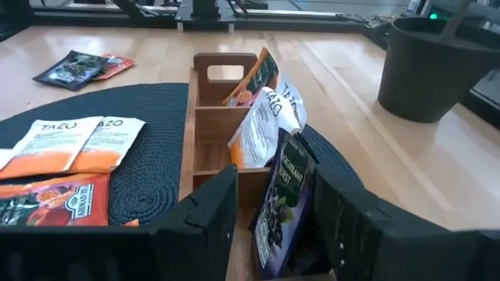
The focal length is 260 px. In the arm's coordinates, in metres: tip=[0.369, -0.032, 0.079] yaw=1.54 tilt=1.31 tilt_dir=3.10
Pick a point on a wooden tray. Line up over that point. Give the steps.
Wooden tray: pixel (214, 119)
Where the gripper would land: (260, 257)
Offset right in the picture: about -0.039 m
Offset up in the picture: about 0.117 m
Picture right, in the arm's axes = (cos(yaw), sin(yaw)) = (cos(1.54), sin(1.54)) = (0.031, 1.000)
Picture up, in the arm's axes = (-sin(yaw), cos(yaw)) = (-1.000, 0.031)
Move = offset right * picture right + offset up * picture up = -0.039 * (0.031, 1.000) + 0.117 * (-1.000, 0.031) = (-0.118, -0.035) m
Target = tip + move = (0.369, -0.032) + (-0.118, -0.035) = (0.251, -0.067) m
Distance to move = sqrt((-0.118)^2 + (-0.035)^2) = 0.123 m
Already lined up (within 0.02 m)? 0.123 >= 0.02, so no
